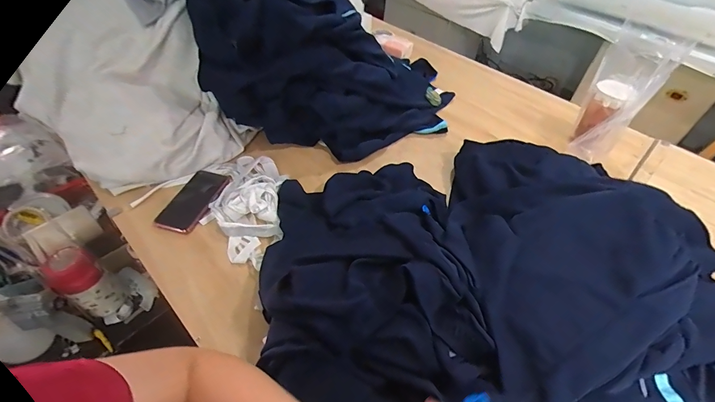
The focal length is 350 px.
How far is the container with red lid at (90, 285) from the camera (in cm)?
86.2
